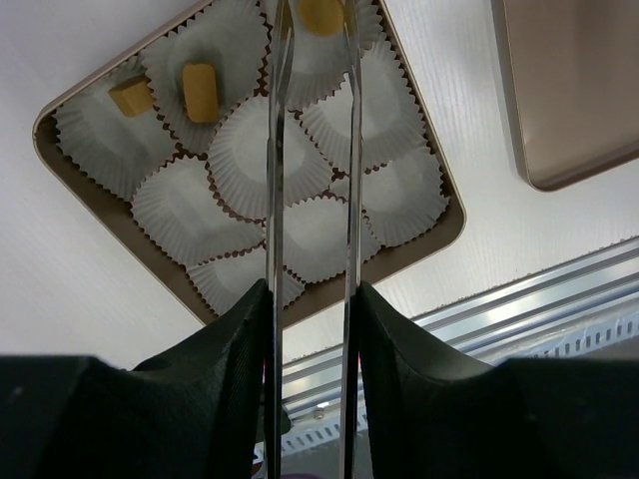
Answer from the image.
1. The point at (75, 132) closer than the point at (147, 156)?
Options: Yes | No
Yes
2. Along the viewing direction, how far away is the point at (62, 242)?
Options: 278 mm | 54 mm | 93 mm | 161 mm
278 mm
3. is the point at (15, 219) behind the point at (610, 288) depth-wise
Options: No | Yes
No
4. If you stretched a string from the point at (15, 219) straight to the point at (75, 132), how long would it be?
Options: 98 mm | 190 mm
98 mm
5. From the point at (191, 204), how far is the point at (528, 196)?
Options: 137 mm | 254 mm
254 mm
6. Could you estimate how far the point at (528, 196) is from the camera?
Options: 1106 mm | 305 mm | 581 mm
305 mm
7. I'm wondering how far the point at (610, 288) is from the point at (147, 156).
Options: 416 mm | 795 mm | 1519 mm
416 mm
